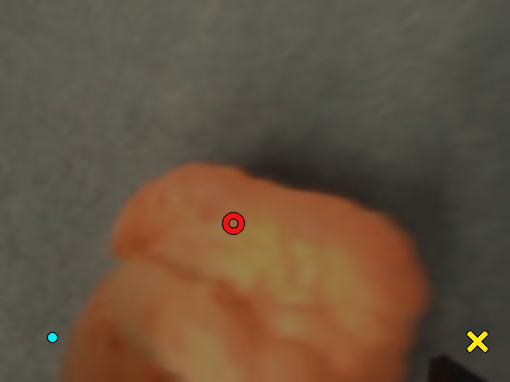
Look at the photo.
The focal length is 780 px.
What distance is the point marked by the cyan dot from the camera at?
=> The camera is 16.3 centimetres from the point marked by the cyan dot.
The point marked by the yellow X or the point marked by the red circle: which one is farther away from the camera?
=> Farther: the point marked by the yellow X
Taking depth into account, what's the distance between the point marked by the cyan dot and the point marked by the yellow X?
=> The distance is about 8.7 centimetres.
